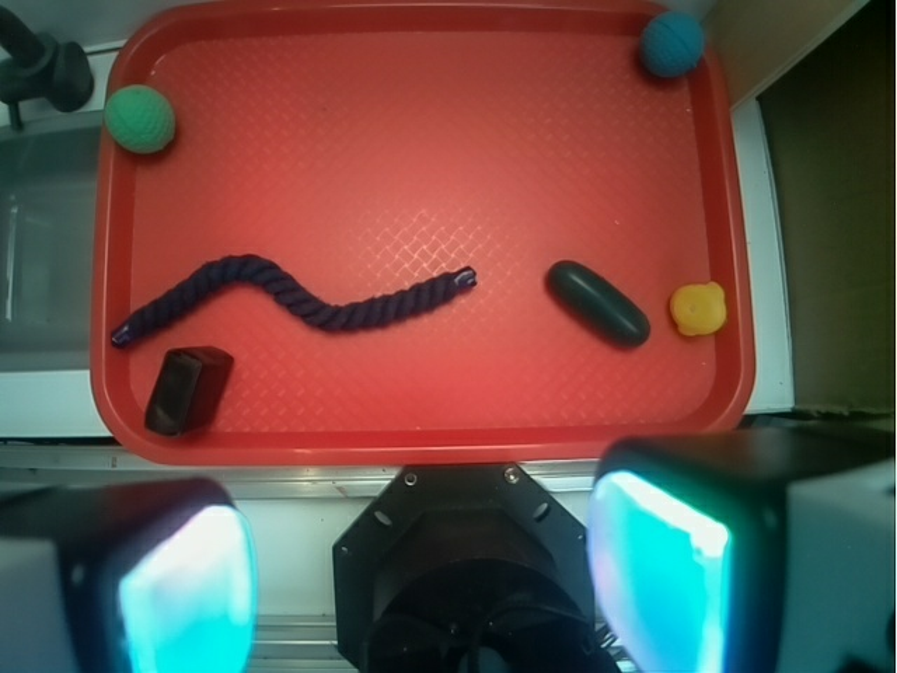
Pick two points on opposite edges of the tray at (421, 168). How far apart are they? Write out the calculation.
True size ≈ 41.5 cm
Edges: (96, 232), (743, 232)
Size in pixels = 743 - 96 = 647 px
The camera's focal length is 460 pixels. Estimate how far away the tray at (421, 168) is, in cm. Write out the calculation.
Distance from the camera = focal length · true size / size in pixels = 460 · 41.5 / 647 = 29.5 cm
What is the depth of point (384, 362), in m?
0.290
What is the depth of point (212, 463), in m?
0.268
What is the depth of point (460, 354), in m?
0.292
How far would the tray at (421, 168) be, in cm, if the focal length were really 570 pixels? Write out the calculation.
Distance from the camera = focal length · true size / size in pixels = 570 · 41.5 / 647 = 36.6 cm
